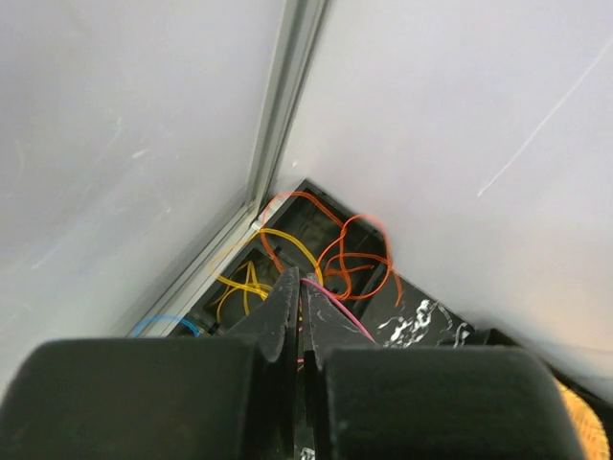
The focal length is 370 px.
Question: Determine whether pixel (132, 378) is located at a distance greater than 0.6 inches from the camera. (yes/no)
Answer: Yes.

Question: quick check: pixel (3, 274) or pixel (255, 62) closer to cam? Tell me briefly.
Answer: It looks like pixel (3, 274) is nearer.

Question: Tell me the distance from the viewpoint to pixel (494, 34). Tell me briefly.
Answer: Pixel (494, 34) sits about 11.0 inches away.

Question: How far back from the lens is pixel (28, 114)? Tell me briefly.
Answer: 6.7 inches, roughly.

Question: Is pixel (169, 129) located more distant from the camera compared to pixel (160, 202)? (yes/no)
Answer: No.

